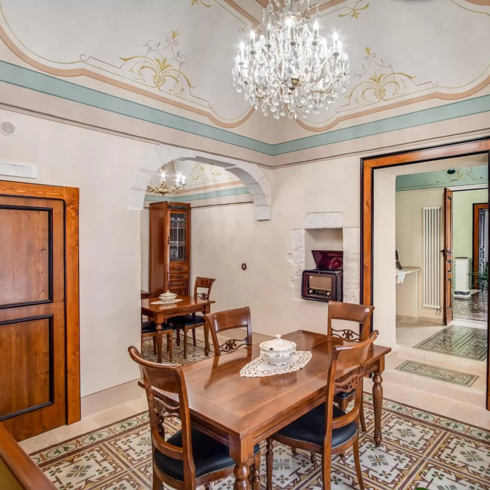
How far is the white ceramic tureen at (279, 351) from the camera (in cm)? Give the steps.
Edges: (260, 349), (295, 349)
Real span ≈ 22.4 cm
Span in pixels = 295 − 260 = 35 px
Focal length ≈ 340 px
Distance = focal length × real span / span in pixels = 340 × 22.4 / 35 = 217.6 cm
